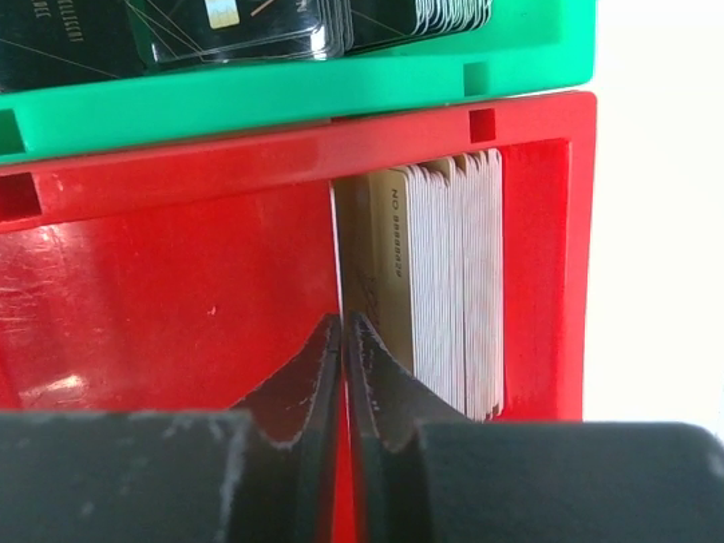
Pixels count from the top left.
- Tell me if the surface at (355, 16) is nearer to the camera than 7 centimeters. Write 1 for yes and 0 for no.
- 0
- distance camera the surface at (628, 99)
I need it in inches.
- That's 9.2 inches.
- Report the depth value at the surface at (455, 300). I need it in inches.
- Looks like 6.1 inches.
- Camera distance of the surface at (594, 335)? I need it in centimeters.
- Close to 26.5 centimeters.
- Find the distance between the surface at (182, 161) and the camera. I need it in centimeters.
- The camera is 9.0 centimeters from the surface at (182, 161).
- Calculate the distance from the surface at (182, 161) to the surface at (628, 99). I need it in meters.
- ~0.217 meters
